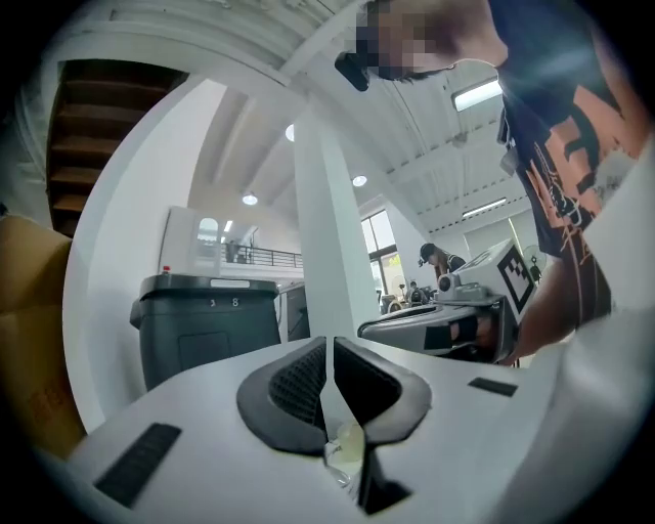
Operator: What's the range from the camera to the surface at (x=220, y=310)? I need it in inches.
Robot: The camera is 17.3 inches from the surface at (x=220, y=310).
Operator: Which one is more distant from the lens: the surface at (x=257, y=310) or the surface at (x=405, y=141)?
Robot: That's the surface at (x=405, y=141).
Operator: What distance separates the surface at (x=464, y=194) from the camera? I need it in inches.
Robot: It's 82.5 inches away.
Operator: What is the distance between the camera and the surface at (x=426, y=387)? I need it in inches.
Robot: About 1.7 inches from the camera.
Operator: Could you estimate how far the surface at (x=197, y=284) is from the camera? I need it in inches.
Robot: Estimated at 14.4 inches.
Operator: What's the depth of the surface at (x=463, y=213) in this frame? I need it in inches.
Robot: About 101.6 inches from the camera.
